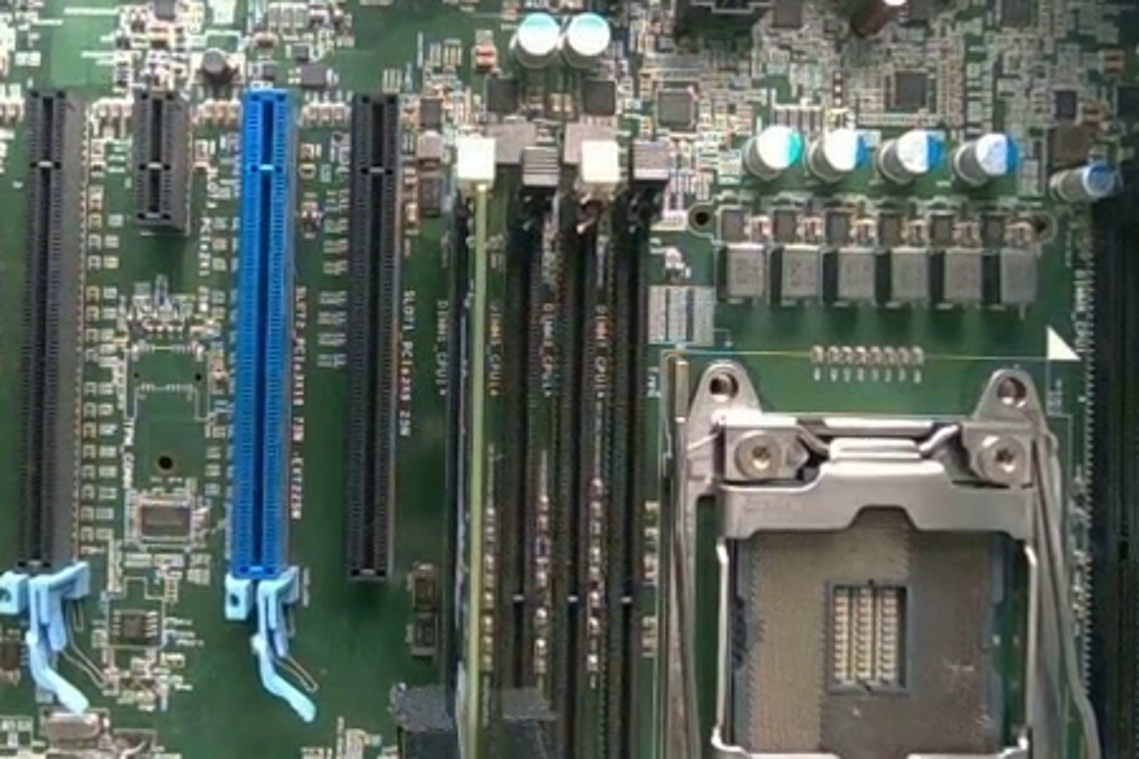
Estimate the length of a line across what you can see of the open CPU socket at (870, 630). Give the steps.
True size: about 7.7 cm
Edges: (669, 625), (1074, 636)
Apparent size = sqrt((1074 - 669)^2 + (636 - 625)^2) = 405 px
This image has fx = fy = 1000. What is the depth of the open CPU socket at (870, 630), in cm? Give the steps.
Distance from the camera = focal length * true size / apparent size = 1000 * 7.7 / 405 = 19.0 cm
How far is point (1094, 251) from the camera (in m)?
0.192
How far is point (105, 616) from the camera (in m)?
0.192
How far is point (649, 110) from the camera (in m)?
0.194
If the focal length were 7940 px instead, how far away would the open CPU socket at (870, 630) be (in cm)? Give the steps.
Distance from the camera = focal length * true size / apparent size = 7940 * 7.7 / 405 = 151.0 cm
